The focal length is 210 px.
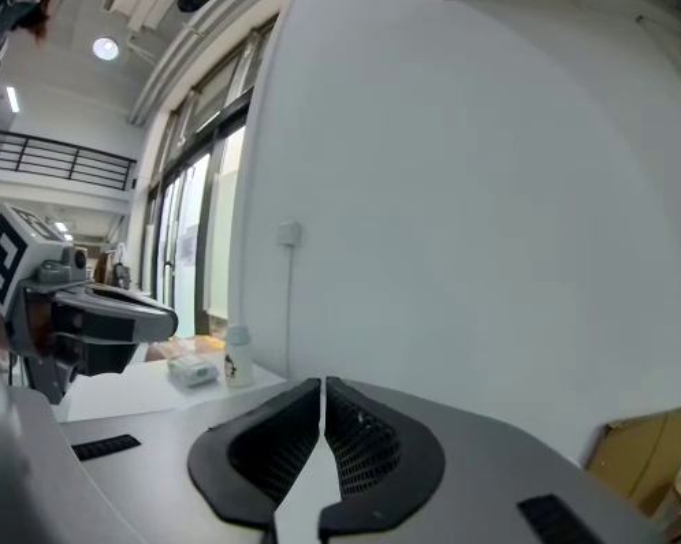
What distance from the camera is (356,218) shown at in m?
0.636

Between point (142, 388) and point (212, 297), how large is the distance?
1291 millimetres

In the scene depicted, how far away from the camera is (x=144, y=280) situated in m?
2.551

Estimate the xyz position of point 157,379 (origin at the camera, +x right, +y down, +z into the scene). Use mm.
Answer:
(-552, 330, 443)

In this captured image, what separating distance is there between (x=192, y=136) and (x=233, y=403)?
9.358ft

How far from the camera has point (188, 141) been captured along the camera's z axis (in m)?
1.883

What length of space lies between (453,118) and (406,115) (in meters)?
0.146

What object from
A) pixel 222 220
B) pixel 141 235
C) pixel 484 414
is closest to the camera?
pixel 484 414

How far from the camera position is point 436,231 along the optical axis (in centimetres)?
52.8

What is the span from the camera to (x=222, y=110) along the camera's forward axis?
5.118ft

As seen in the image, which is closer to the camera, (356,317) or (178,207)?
(356,317)

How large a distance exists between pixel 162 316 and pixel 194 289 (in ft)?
5.916

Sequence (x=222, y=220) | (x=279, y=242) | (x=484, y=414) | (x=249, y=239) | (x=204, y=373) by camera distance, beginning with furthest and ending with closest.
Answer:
(x=222, y=220)
(x=249, y=239)
(x=279, y=242)
(x=204, y=373)
(x=484, y=414)

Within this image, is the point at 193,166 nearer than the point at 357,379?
No

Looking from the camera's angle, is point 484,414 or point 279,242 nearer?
point 484,414

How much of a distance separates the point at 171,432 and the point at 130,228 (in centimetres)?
416.0

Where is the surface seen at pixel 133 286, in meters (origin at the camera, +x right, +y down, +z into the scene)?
(-3.565, 0.222, 2.555)

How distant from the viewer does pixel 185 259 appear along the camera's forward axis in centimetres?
179.0

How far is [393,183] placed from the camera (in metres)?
0.586

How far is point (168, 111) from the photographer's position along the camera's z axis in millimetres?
2827

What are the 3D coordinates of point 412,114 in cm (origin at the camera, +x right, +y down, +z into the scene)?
(23.8, -50.3, 56.1)

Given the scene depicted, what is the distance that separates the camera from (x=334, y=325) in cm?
64.9

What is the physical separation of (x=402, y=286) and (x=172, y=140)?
4.306m
